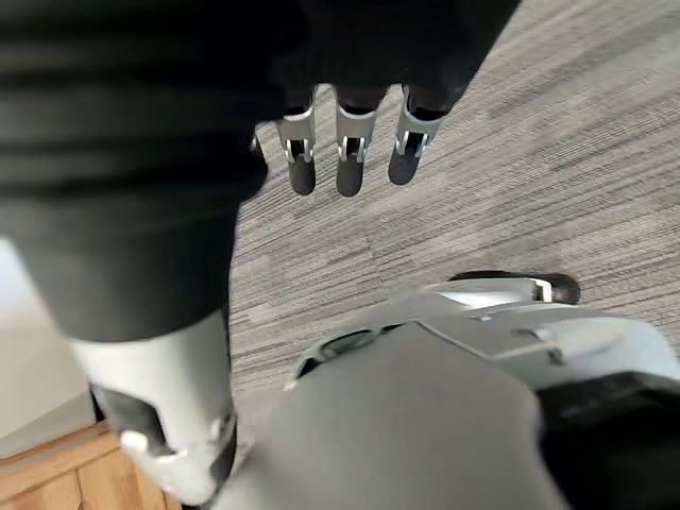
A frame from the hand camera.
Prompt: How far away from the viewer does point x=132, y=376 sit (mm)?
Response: 62 mm

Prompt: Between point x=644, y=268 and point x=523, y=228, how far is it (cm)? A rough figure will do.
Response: 18 cm

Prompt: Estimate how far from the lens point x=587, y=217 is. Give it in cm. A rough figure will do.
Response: 52 cm

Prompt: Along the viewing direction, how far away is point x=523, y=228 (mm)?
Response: 564 mm

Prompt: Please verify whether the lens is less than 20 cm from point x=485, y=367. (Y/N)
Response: Y

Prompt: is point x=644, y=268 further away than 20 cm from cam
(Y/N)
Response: Y

